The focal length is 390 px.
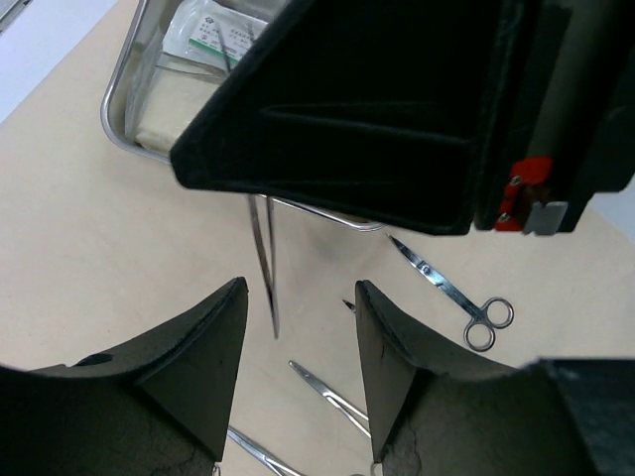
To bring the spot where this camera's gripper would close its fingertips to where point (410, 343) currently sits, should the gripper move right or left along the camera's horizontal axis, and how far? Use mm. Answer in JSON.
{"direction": "right", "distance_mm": 26}

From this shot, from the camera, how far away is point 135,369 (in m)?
0.065

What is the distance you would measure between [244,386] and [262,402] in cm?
2.1

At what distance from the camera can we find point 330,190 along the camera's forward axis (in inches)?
3.87

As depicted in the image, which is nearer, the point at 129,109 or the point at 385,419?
the point at 385,419

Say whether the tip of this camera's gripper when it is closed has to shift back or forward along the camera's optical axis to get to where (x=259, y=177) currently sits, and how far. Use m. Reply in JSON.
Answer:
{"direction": "back", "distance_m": 0.046}

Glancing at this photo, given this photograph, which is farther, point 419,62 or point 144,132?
point 144,132

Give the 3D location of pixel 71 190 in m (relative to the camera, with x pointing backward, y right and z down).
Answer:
(-0.330, -0.208, -0.044)

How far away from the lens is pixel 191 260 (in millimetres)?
334

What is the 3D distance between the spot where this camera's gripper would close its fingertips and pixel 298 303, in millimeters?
191

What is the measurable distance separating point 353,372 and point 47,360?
0.858 feet

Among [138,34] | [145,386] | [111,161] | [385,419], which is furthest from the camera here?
[111,161]

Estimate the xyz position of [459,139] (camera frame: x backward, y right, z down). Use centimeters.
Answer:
(-8.0, 3.0, -2.1)

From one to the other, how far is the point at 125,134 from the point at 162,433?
296mm

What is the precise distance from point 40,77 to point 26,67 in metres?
0.014

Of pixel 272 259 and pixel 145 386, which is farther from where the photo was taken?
pixel 272 259

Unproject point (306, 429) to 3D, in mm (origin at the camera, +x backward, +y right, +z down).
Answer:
(-335, -8, 162)

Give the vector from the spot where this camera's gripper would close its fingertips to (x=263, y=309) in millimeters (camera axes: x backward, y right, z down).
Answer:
(-186, -40, 41)

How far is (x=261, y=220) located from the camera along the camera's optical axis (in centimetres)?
33.6

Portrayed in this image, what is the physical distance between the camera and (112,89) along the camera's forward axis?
0.293 meters

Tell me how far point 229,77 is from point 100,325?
30.9 cm

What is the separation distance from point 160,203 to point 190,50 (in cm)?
13.2

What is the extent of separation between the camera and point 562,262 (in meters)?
0.345

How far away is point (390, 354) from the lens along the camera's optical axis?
3.19 inches

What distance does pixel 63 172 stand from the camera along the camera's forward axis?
1.083 feet

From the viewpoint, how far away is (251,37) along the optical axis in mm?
332

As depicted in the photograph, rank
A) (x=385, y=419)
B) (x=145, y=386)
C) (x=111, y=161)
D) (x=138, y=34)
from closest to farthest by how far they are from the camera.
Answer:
(x=145, y=386) < (x=385, y=419) < (x=138, y=34) < (x=111, y=161)
